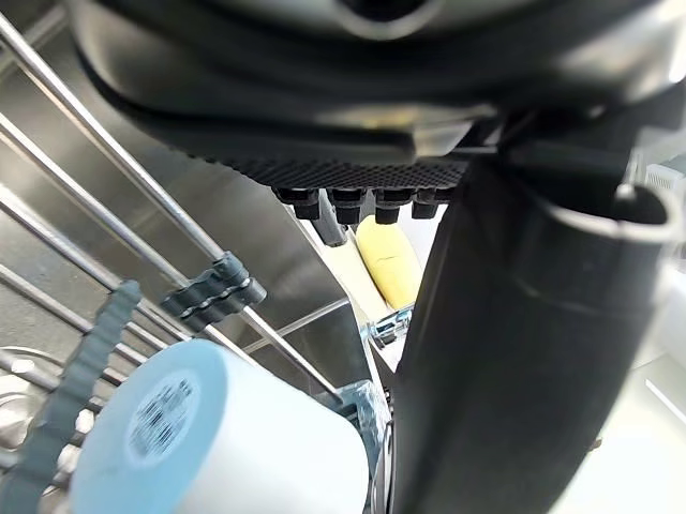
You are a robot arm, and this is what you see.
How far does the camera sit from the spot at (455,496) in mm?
67 mm.
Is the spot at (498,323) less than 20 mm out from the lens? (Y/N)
N.
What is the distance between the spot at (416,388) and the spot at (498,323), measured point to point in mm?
27 mm.
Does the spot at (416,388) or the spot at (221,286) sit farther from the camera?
The spot at (221,286).
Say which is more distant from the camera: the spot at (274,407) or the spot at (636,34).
The spot at (274,407).
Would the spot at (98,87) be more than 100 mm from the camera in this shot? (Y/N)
N.
